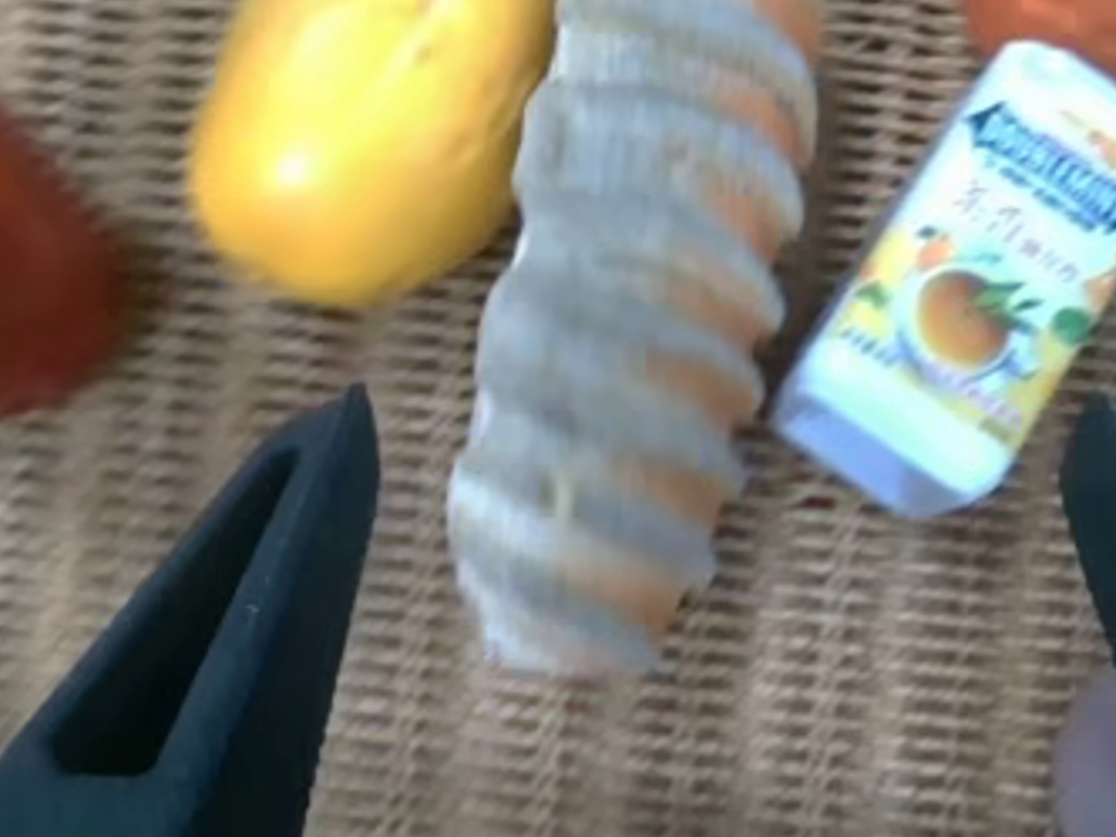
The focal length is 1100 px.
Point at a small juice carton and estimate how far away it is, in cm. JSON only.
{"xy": [983, 273], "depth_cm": 19.5}
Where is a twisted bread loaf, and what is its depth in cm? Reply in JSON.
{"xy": [630, 310], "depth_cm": 17.0}
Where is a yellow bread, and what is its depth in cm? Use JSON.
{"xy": [378, 75], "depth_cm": 17.9}
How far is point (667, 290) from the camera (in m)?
0.170
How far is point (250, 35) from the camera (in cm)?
18.6
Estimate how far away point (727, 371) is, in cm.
17.8
